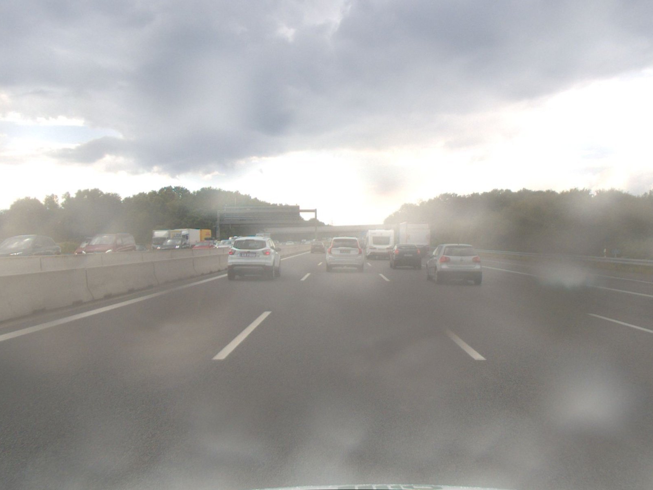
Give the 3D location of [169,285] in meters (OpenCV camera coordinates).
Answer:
(-5.42, 1.32, 23.02)

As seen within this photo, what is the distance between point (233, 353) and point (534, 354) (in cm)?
421

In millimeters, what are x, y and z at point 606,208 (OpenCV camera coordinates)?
(29406, -3613, 67936)

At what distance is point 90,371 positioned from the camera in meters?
7.86

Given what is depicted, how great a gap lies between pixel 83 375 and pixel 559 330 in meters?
7.96

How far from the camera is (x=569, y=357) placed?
8706 mm

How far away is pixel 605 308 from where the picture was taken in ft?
51.4

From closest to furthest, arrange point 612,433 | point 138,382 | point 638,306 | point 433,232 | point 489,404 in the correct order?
point 612,433
point 489,404
point 138,382
point 638,306
point 433,232

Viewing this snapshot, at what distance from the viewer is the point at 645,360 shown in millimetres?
8525

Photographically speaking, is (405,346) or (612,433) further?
(405,346)

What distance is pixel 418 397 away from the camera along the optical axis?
6529 mm

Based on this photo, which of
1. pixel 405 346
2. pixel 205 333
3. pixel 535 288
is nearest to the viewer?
pixel 405 346

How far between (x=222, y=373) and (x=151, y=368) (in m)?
0.90

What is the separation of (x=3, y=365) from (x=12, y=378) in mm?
914

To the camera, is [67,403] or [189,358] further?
[189,358]

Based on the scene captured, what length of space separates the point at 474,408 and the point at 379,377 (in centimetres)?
160

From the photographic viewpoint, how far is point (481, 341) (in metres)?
10.2

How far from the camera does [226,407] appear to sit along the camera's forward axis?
623 cm

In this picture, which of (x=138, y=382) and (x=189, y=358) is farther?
(x=189, y=358)

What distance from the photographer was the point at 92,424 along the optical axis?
5606mm

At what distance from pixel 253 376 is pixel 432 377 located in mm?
2061

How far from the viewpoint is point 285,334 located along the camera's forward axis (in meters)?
11.0

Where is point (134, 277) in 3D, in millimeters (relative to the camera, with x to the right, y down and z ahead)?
(-5944, 973, 20693)
